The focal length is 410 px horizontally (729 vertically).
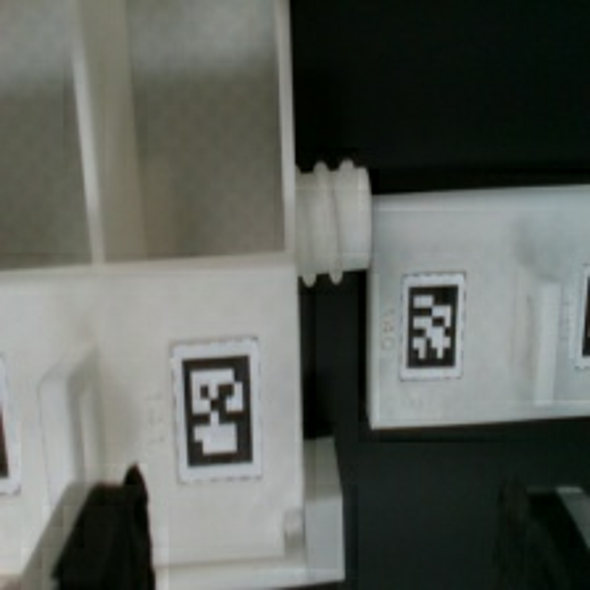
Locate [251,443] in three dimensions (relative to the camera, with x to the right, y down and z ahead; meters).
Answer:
(-0.015, 0.027, 0.128)

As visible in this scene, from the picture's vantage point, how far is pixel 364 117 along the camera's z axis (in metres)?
0.170

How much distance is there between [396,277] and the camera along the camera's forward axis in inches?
6.63

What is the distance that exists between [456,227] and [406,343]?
3.3 centimetres

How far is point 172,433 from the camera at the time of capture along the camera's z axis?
0.417ft

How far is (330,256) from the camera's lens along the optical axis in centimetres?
13.8

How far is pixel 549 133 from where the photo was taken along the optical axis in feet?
0.572

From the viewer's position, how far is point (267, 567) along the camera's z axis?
132 mm

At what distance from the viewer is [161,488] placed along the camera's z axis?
130mm

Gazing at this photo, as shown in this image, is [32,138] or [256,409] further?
[32,138]

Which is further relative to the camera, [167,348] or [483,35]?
[483,35]

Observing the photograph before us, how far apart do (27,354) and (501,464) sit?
0.631 feet

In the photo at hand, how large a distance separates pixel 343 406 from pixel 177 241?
8.3 cm

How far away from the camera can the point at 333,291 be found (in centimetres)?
18.0

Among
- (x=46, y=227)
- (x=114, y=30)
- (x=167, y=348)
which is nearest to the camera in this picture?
(x=167, y=348)

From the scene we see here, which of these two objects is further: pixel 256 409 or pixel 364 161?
pixel 364 161

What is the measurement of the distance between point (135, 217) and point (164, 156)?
0.72 inches

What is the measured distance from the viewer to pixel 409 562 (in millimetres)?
201

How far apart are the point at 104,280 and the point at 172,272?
0.020 meters

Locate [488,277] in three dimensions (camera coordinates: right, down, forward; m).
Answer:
(0.077, -0.003, 0.170)

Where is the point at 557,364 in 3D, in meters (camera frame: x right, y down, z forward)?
(0.109, 0.018, 0.176)

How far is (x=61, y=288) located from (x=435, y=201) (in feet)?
0.436

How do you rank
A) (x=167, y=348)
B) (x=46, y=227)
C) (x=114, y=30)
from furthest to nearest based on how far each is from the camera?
(x=46, y=227), (x=114, y=30), (x=167, y=348)
